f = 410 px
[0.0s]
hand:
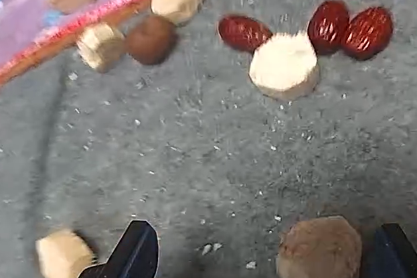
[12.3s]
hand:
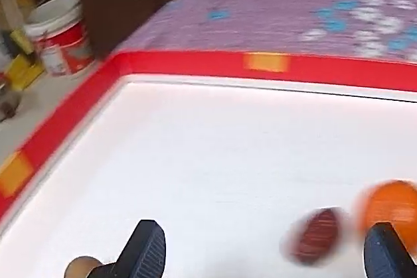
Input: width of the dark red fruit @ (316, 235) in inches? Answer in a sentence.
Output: I'd estimate 0.7 in.
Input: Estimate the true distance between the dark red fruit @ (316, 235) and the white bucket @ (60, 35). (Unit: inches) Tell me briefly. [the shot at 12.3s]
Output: Around 73.8 in.
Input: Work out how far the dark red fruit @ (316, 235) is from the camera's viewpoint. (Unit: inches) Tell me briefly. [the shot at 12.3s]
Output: Somewhere near 6.8 in.
